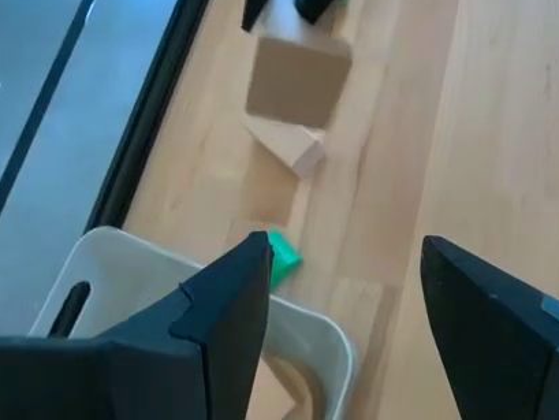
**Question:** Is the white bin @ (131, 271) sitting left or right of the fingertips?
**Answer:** Looks like left.

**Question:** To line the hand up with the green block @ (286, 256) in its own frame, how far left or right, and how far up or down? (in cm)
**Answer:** You'd move 2.6 centimetres to the left and 10.7 centimetres down.

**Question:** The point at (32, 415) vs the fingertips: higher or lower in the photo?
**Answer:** In the photo, the point at (32, 415) appears lower than the fingertips.

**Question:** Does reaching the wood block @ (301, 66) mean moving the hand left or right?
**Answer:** Left, as far as I can tell.

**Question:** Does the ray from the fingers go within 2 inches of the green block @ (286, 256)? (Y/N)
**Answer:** N

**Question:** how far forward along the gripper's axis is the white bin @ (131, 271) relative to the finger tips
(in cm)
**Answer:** Close to 19.1 centimetres.

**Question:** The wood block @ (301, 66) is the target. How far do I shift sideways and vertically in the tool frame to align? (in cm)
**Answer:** The alignment correction needed for the wood block @ (301, 66) in the gripper's own frame is 1.2 centimetres to the left and 4.1 centimetres up.

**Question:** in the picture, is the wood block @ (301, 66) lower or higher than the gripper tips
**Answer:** In the picture, the wood block @ (301, 66) appears higher than the gripper tips.

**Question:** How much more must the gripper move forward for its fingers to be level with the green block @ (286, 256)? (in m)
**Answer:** Approx. 0.186 metres.

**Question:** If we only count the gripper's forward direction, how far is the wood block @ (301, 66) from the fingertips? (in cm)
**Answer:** It's 5.0 centimetres.

